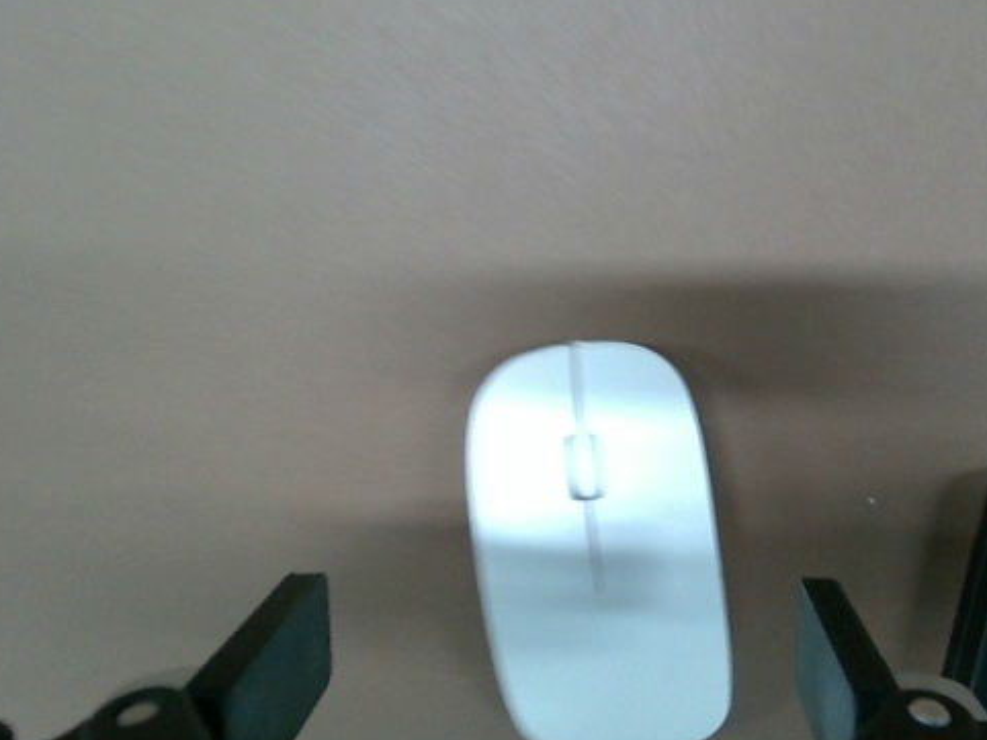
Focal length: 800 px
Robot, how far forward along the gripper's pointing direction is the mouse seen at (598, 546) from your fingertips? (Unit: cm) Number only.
3
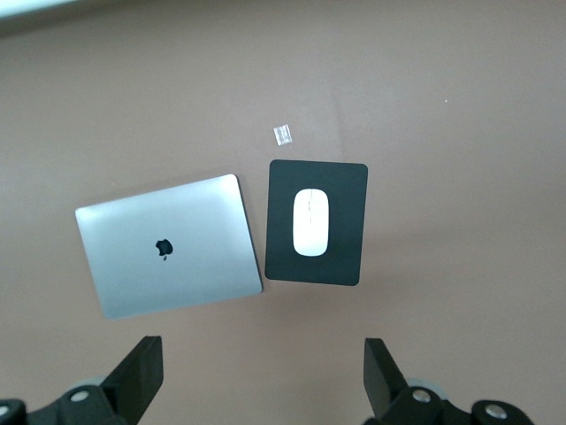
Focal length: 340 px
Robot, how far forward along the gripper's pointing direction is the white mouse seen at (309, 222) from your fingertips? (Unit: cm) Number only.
42
